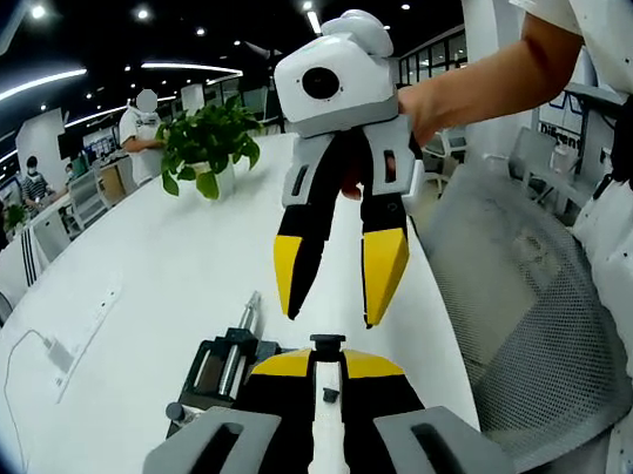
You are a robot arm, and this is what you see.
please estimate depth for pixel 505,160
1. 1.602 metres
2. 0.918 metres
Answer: 1
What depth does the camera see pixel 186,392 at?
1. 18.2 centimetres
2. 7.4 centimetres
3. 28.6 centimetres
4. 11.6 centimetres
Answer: 1
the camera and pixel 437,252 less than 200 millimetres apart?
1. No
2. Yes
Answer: 1
